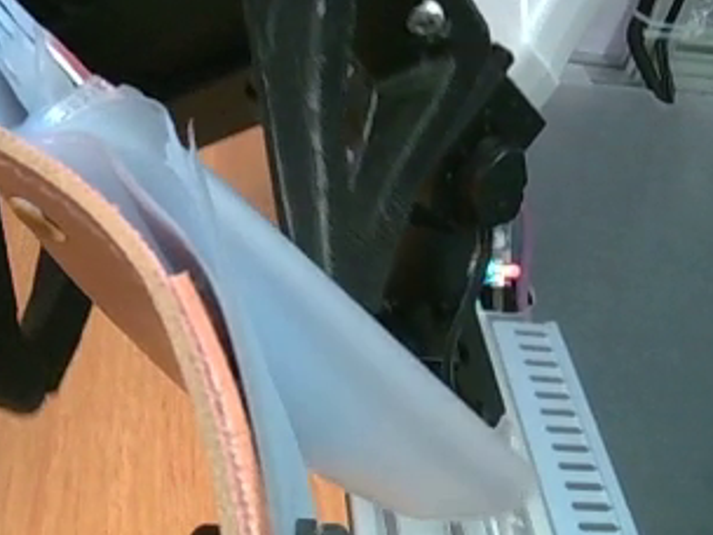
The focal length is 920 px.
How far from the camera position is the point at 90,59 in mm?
191

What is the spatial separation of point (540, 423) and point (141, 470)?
19.5 cm

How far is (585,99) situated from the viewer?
72.9cm

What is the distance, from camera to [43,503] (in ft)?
1.221

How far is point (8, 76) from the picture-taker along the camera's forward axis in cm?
8.2

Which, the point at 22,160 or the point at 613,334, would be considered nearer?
the point at 22,160

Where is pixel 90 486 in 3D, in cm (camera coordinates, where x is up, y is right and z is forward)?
(-9.3, -11.4, 38.3)

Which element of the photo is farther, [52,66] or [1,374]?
[1,374]

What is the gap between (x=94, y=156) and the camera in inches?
3.04

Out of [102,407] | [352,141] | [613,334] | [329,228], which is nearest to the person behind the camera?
[329,228]

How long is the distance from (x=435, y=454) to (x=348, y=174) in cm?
4.6

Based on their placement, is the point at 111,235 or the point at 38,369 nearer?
the point at 111,235

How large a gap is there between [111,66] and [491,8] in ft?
0.815

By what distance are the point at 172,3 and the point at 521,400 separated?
336 millimetres

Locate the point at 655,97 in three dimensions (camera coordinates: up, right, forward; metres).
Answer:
(0.136, 0.236, 0.755)

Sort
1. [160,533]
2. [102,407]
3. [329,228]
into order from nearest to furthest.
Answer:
[329,228] < [160,533] < [102,407]

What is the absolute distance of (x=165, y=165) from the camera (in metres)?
0.081

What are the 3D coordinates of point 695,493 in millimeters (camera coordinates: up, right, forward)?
(-106, 157, 449)

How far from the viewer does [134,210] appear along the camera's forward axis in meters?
0.079

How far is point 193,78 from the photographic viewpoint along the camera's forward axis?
20.0 cm

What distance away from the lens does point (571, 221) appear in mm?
599

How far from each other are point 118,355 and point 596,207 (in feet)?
1.096
